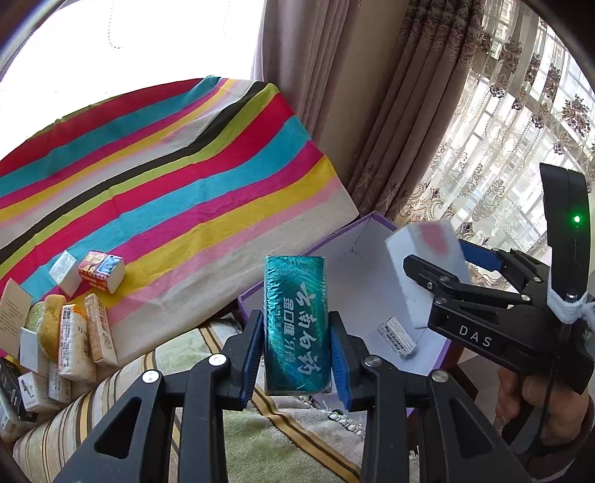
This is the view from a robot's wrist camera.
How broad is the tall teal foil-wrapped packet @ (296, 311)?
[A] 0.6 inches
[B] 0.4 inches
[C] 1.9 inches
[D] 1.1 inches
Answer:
D
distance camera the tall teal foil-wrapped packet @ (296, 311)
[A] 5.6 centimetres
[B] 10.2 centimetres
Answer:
B
